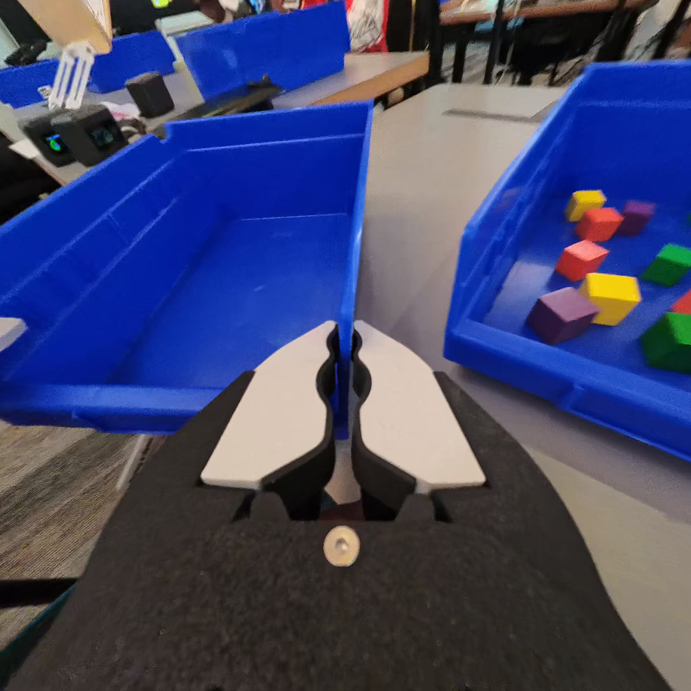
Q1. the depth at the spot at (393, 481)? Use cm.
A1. 6.7 centimeters

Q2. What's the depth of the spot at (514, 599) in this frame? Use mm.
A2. 43 millimeters

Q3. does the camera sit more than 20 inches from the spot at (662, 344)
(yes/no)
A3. no

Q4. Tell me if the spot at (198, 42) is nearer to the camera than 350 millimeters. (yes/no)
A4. no

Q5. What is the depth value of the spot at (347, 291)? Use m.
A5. 0.120 meters

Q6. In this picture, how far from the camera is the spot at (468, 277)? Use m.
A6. 0.147 meters

